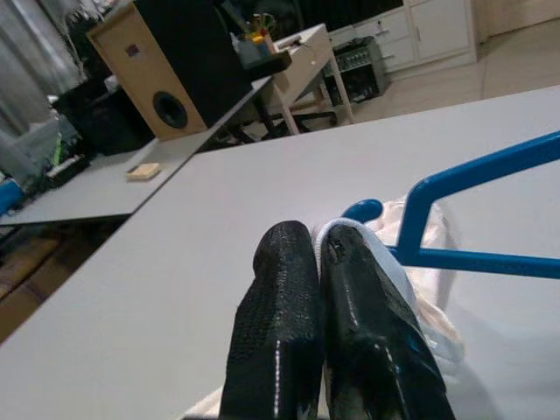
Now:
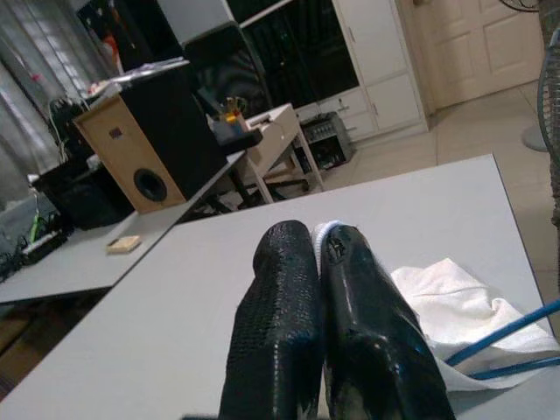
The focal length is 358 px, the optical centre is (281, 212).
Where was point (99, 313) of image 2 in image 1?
[118, 241]
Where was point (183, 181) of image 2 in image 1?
[204, 107]
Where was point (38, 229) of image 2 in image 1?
[61, 153]
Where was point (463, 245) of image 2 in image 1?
[521, 194]
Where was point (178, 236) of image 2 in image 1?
[198, 167]
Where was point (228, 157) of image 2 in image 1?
[253, 83]
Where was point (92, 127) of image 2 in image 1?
[107, 42]
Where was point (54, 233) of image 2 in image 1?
[77, 157]
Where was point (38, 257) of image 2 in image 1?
[63, 181]
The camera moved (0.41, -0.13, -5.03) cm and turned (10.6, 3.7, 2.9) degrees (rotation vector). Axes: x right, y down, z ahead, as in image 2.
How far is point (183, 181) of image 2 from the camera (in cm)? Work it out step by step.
Match in image 1: (204, 107)
Lens distortion: small
Without the rotation = (204, 107) rotated by (-10.6, -3.7, -2.9) degrees = (179, 179)
Parallax in x = 179 − 183 = -4 px, too small to triangulate
Depth by eye ≈ 102.1 cm
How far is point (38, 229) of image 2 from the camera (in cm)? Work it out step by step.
Match in image 1: (61, 153)
Lens distortion: small
Without the rotation = (61, 153) rotated by (-10.6, -3.7, -2.9) degrees = (29, 231)
Parallax in x = 29 − 38 = -9 px, too small to triangulate
Depth by eye ≈ 130.6 cm
